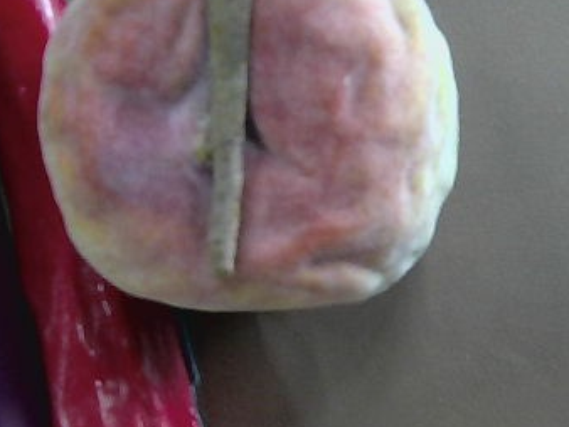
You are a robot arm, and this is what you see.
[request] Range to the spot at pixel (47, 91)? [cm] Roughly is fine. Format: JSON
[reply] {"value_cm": 14}
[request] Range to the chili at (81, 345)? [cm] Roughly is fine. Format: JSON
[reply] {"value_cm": 17}
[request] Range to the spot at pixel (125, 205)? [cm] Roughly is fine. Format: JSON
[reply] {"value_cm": 13}
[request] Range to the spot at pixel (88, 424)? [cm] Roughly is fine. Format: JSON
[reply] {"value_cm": 16}
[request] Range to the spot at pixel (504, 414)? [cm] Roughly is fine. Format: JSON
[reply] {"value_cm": 18}
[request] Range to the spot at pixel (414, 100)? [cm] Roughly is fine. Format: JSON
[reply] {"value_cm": 13}
